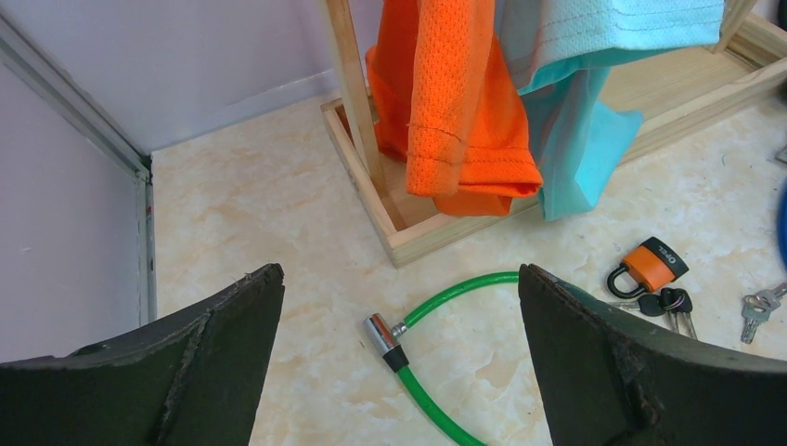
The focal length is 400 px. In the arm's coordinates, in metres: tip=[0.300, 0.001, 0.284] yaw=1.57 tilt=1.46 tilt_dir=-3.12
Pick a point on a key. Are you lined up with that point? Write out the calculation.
Key: at (646, 304)
Spot straight below the gripper: (445, 405)
Error right in the image ≈ 0.202 m
Error up in the image ≈ 0.085 m
Image right, in the arm's axes = (cos(yaw), sin(yaw)) = (cos(1.57), sin(1.57)) = (0.001, 1.000)
Image up, in the arm's axes = (-sin(yaw), cos(yaw)) = (-1.000, 0.001)
Move = error right × image right + error up × image up = 0.202 × (0.001, 1.000) + 0.085 × (-1.000, 0.001) = (-0.085, 0.202) m
Target = tip + move = (0.300, 0.001) + (-0.085, 0.202) = (0.215, 0.203) m
Distance to move = √((-0.085)² + 0.202²) = 0.219 m
Lined up (within 0.02 m)? 0.219 ≥ 0.02, so no
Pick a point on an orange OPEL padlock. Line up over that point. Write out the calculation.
Orange OPEL padlock: at (654, 265)
Spot straight below the gripper: (445, 405)
Error right in the image ≈ 0.214 m
Error up in the image ≈ 0.118 m
Image right, in the arm's axes = (cos(yaw), sin(yaw)) = (cos(1.57), sin(1.57)) = (0.001, 1.000)
Image up, in the arm's axes = (-sin(yaw), cos(yaw)) = (-1.000, 0.001)
Move = error right × image right + error up × image up = 0.214 × (0.001, 1.000) + 0.118 × (-1.000, 0.001) = (-0.118, 0.214) m
Target = tip + move = (0.300, 0.001) + (-0.118, 0.214) = (0.182, 0.215) m
Distance to move = √((-0.118)² + 0.214²) = 0.244 m
Lined up before the move (within 0.02 m)? 0.244 ≥ 0.02, so no
